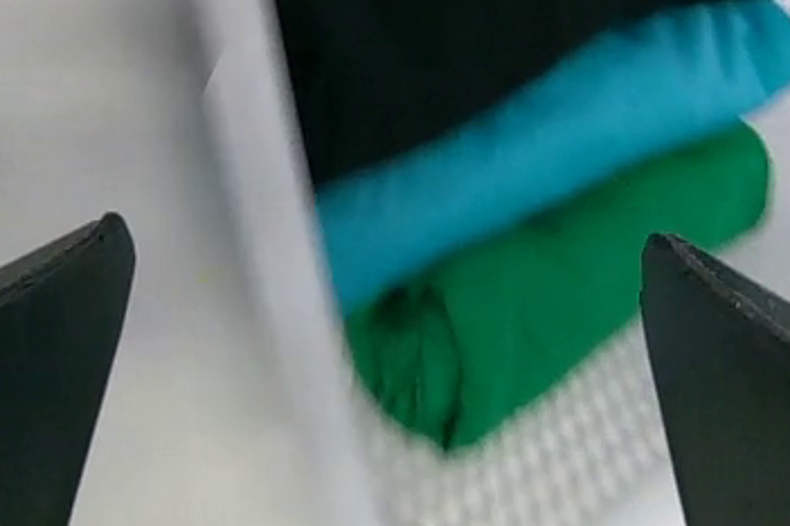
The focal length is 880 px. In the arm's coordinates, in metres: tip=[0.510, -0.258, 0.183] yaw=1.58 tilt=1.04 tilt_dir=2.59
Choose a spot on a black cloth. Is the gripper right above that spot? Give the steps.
Black cloth: at (419, 16)
Going straight down, the gripper lands at: (51, 173)
Gap right in the picture ≈ 0.084 m
Gap up in the picture ≈ 0.049 m
Picture right, in the arm's axes = (cos(yaw), sin(yaw)) = (cos(1.58), sin(1.58)) = (-0.009, 1.000)
Picture up, in the arm's axes = (-sin(yaw), cos(yaw)) = (-1.000, -0.009)
Move = gap right × picture right + gap up × picture up = 0.084 × (-0.009, 1.000) + 0.049 × (-1.000, -0.009) = (-0.050, 0.084) m
Target = tip + move = (0.510, -0.258) + (-0.050, 0.084) = (0.460, -0.174) m
Length of the move = √((-0.050)² + 0.084²) = 0.098 m
Lined up (within 0.02 m)? 0.098 ≥ 0.02, so no
